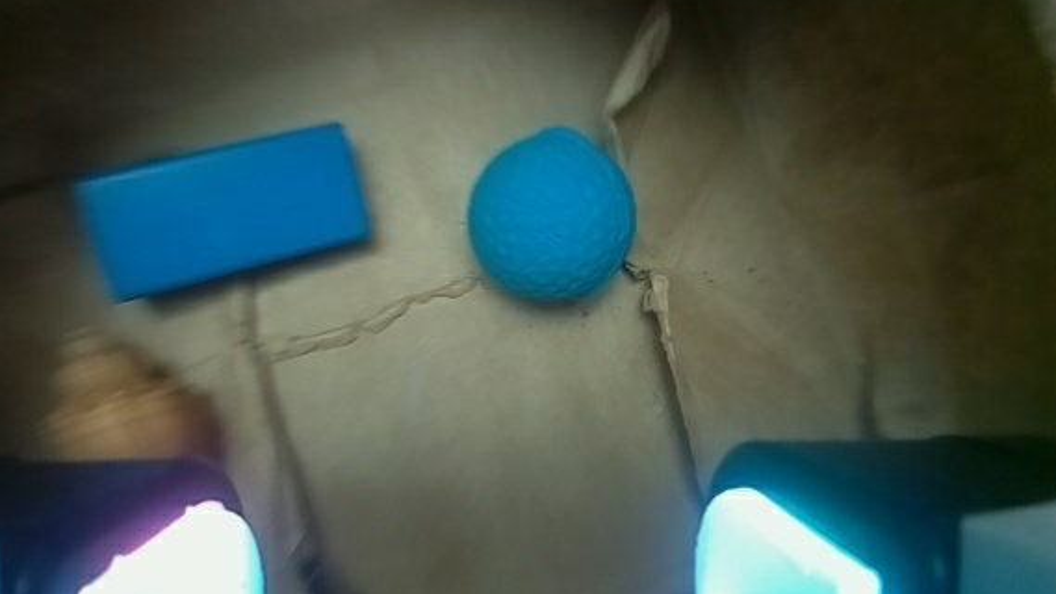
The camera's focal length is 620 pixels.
Operator: Turn the photo upside down with a half-turn. Is the blue ball then to the right or left of the flat blue block at x=225, y=212?
Robot: Left.
Operator: With x increasing to the right across the image, is the x-coordinate of the flat blue block at x=225, y=212 less than that of the blue ball?
Robot: Yes.
